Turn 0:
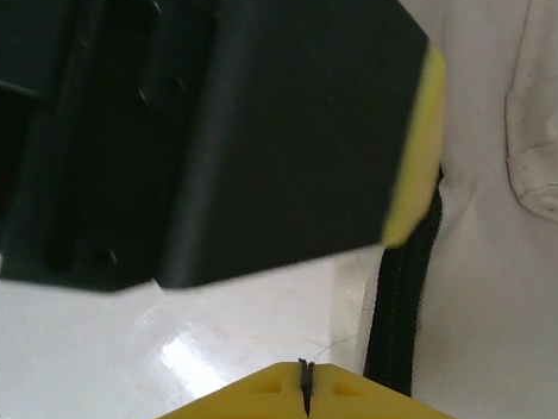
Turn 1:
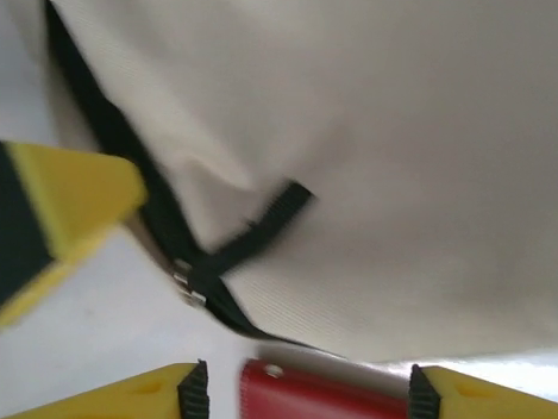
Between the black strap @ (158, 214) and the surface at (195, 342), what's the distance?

9.4 cm

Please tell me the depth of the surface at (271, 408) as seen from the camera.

21.9 cm

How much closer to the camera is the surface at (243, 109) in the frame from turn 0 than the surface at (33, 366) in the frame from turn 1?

24.7 cm

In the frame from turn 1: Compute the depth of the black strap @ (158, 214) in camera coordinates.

18.2 cm

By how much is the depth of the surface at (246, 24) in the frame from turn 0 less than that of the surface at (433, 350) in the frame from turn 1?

8.3 cm

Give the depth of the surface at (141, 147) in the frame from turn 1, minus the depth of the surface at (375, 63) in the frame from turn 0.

11.3 cm

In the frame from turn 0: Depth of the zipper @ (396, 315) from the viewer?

20.4 cm

